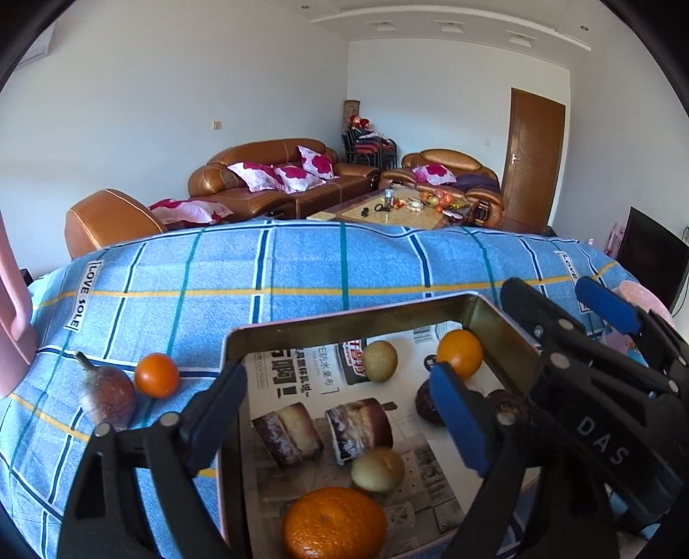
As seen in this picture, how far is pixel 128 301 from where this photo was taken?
0.209 metres

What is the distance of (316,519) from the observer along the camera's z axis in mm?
78

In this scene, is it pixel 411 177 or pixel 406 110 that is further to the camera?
pixel 406 110

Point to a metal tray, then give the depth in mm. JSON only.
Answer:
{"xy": [345, 316], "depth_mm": 179}

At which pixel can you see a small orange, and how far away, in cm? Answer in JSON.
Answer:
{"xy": [156, 374], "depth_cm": 14.8}

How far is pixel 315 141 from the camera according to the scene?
9.517 feet

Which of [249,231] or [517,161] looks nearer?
[249,231]

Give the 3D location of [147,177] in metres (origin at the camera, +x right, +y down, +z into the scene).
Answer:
(-1.542, -0.951, 1.577)

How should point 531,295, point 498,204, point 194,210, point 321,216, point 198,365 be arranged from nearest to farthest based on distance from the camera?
point 531,295
point 198,365
point 194,210
point 321,216
point 498,204

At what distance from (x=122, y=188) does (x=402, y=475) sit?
2326 mm

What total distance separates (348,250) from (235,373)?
17.5 cm

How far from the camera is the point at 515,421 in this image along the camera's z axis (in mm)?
63

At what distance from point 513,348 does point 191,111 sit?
8.660 ft

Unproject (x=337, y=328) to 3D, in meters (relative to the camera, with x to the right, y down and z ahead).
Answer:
(0.001, 0.024, 0.185)

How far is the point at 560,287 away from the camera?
23.5cm

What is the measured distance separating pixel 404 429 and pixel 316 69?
4.066 meters

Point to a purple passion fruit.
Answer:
[108, 394]

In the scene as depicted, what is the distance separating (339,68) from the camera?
2.998m

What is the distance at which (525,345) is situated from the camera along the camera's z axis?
0.147 meters

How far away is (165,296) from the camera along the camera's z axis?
0.216 meters
